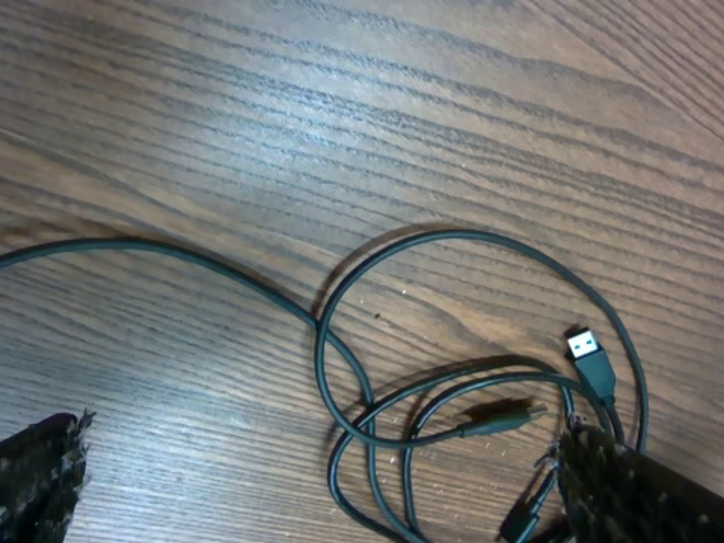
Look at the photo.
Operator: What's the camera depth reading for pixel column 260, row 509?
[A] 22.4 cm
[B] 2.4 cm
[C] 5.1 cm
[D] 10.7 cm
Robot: [A]
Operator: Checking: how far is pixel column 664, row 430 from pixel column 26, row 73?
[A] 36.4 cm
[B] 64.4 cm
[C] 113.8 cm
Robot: [A]
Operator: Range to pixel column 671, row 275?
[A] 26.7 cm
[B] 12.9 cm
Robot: [A]
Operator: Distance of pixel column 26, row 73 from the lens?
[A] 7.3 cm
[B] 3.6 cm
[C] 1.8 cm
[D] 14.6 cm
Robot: [D]
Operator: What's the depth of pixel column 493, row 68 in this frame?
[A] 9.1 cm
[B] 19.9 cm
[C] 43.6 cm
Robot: [B]
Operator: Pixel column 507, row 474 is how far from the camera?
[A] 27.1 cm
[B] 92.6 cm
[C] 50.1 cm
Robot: [A]
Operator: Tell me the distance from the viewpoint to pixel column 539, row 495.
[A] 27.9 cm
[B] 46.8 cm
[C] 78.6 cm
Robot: [A]
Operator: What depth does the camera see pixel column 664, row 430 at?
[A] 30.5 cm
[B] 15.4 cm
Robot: [A]
